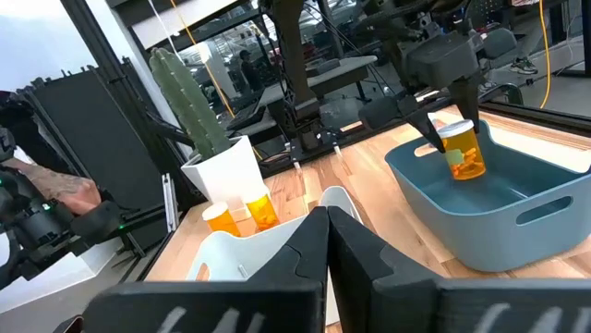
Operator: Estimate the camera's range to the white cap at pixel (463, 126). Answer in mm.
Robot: ~365 mm
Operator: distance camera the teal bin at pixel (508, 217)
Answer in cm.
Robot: ~24.6 cm
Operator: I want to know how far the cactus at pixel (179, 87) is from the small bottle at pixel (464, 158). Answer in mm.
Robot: ~499 mm
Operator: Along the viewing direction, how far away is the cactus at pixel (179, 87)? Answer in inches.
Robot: ~22.3 in
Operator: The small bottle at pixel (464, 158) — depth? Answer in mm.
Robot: ~373 mm
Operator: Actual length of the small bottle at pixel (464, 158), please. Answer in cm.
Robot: ~7.5 cm
